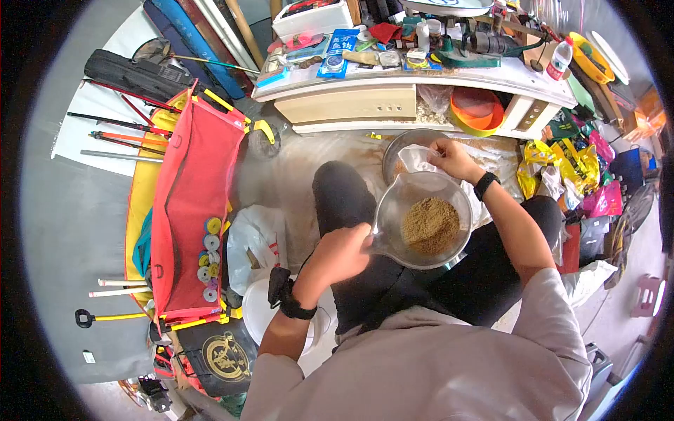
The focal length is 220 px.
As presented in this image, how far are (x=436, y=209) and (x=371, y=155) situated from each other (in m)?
0.634

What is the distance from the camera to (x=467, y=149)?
2.862 feet

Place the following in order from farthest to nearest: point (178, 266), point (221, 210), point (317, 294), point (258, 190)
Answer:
point (258, 190)
point (221, 210)
point (178, 266)
point (317, 294)

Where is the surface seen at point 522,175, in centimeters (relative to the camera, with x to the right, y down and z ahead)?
(81.1, -14.2, 75.3)

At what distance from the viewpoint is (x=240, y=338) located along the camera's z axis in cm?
87.2

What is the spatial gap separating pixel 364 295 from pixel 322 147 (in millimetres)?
869

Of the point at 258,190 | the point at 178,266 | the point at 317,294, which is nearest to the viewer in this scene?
the point at 317,294

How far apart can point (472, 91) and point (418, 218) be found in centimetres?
64.8

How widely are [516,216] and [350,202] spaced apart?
349 millimetres

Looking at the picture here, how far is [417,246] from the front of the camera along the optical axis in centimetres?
41.0

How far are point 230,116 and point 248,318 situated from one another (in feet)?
2.804

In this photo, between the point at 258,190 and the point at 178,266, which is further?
the point at 258,190

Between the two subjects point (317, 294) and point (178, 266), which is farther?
point (178, 266)

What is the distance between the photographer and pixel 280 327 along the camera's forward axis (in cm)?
29.7

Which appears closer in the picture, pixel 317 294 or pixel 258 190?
pixel 317 294

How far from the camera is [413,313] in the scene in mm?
375

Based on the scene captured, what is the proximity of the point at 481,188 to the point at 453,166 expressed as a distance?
72mm

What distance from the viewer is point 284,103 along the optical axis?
0.837m

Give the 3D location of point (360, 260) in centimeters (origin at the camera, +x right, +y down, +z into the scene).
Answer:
(1.9, 8.9, 34.2)

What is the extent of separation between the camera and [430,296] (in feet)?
1.337

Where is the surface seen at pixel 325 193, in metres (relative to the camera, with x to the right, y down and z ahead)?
(-0.054, -0.029, 0.490)

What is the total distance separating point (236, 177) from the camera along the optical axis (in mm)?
1258

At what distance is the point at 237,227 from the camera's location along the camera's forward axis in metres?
0.913
